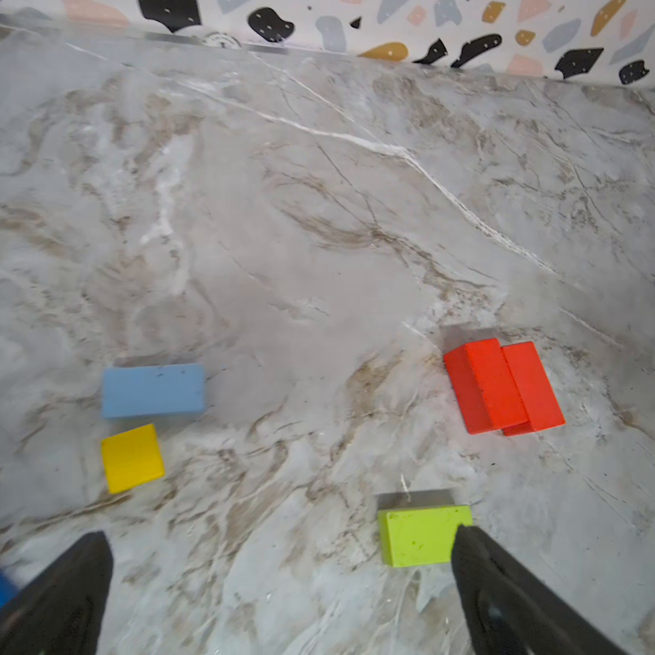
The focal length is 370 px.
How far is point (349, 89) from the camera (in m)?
0.377
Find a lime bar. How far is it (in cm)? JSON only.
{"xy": [420, 535], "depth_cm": 23.4}
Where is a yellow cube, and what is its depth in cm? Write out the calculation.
Position in the image: (133, 459)
Edges: (123, 433), (140, 485)
Size in pixels = sqrt((140 - 123)^2 + (485 - 433)^2) = 55 px
Physical size: about 3.0 cm
Distance = focal length * physical size / size in pixels = 370 * 3.0 / 55 = 20.2 cm
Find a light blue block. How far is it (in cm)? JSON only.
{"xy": [152, 391], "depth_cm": 23.2}
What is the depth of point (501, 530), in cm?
26.2
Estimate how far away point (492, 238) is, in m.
0.350
